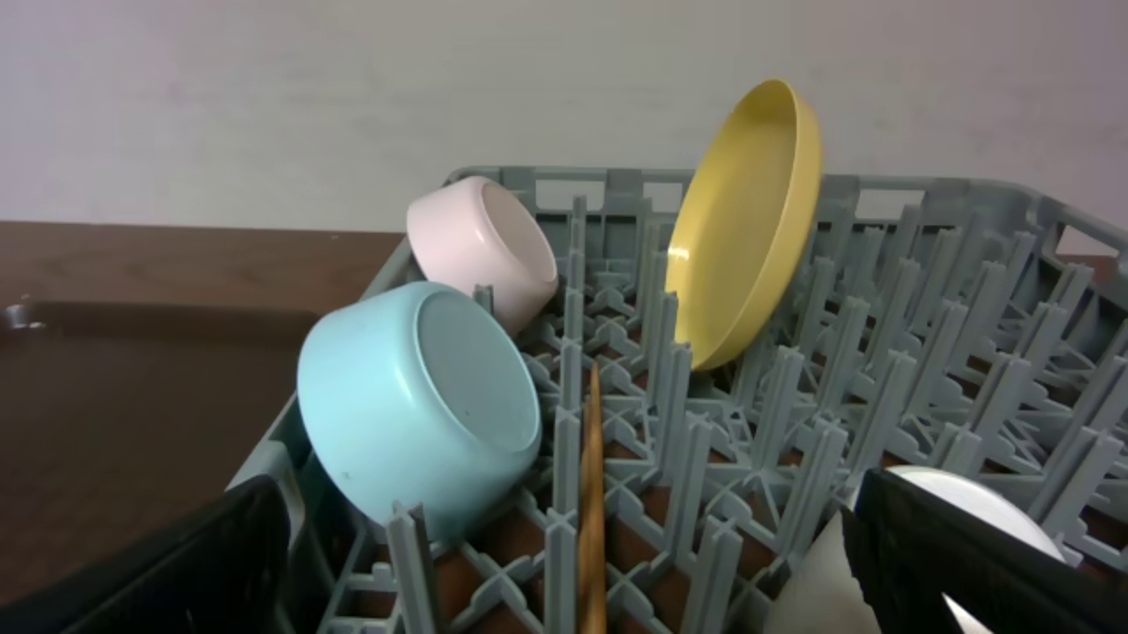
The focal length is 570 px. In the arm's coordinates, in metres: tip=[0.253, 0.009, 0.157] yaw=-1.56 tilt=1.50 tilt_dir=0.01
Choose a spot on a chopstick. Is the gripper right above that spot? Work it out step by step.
Chopstick: at (593, 569)
Where the gripper would land: below the image
Offset right in the image: about 0.012 m
Offset up in the image: about 0.094 m
Image right, in the arm's axes = (cos(yaw), sin(yaw)) = (cos(-1.56), sin(-1.56)) = (0.011, -1.000)
Image up, in the arm's axes = (-sin(yaw), cos(yaw)) = (1.000, 0.011)
Move = offset right * image right + offset up * image up = 0.012 * (0.011, -1.000) + 0.094 * (1.000, 0.011) = (0.094, -0.011) m
New position = tip + move = (0.253, 0.009) + (0.094, -0.011) = (0.347, -0.002) m
Length of the move = sqrt(0.094^2 + (-0.011)^2) = 0.095 m
Lined up (within 0.02 m)? 0.095 >= 0.02, so no
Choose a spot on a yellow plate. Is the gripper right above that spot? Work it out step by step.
Yellow plate: at (737, 243)
Where the gripper would land: below the image
Offset right in the image: about 0.114 m
Offset up in the image: about 0.280 m
Image right, in the arm's axes = (cos(yaw), sin(yaw)) = (cos(-1.56), sin(-1.56)) = (0.011, -1.000)
Image up, in the arm's axes = (-sin(yaw), cos(yaw)) = (1.000, 0.011)
Move = offset right * image right + offset up * image up = 0.114 * (0.011, -1.000) + 0.280 * (1.000, 0.011) = (0.281, -0.111) m
New position = tip + move = (0.253, 0.009) + (0.281, -0.111) = (0.534, -0.102) m
Length of the move = sqrt(0.281^2 + (-0.111)^2) = 0.302 m
Lined up (within 0.02 m)? 0.302 >= 0.02, so no
